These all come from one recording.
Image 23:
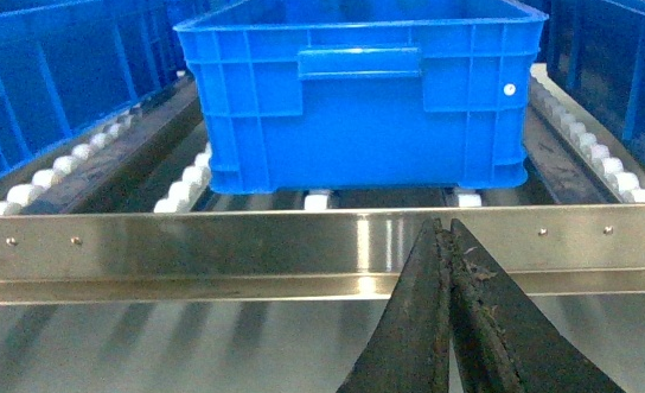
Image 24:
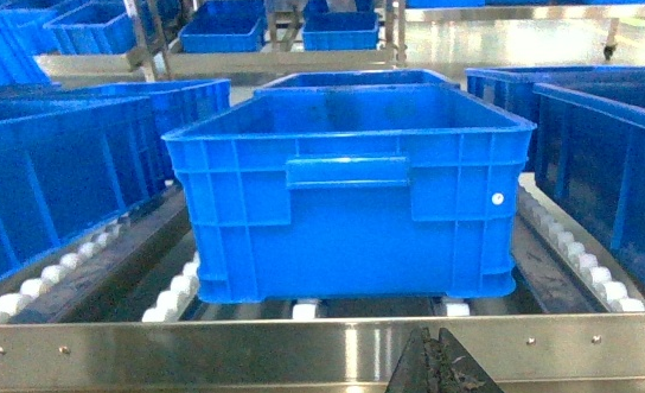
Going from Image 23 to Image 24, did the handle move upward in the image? no
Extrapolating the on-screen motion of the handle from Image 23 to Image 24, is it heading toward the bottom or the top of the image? the bottom
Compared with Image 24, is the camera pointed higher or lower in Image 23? lower
